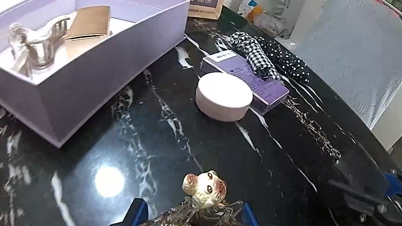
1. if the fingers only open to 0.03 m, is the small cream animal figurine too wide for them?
no
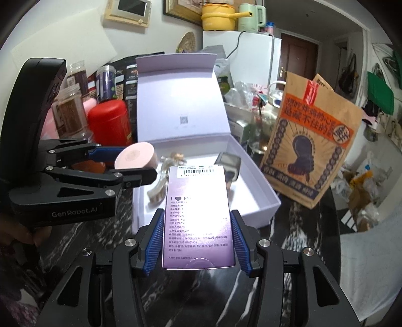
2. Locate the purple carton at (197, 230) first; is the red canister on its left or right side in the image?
left
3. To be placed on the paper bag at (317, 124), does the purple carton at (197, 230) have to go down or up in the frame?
up
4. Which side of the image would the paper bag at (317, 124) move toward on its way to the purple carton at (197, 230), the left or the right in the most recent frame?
left
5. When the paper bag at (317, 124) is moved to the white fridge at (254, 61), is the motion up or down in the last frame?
up
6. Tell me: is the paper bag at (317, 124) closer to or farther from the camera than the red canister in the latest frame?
closer
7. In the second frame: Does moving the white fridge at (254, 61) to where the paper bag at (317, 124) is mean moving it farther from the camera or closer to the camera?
closer
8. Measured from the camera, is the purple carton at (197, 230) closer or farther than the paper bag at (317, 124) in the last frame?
closer
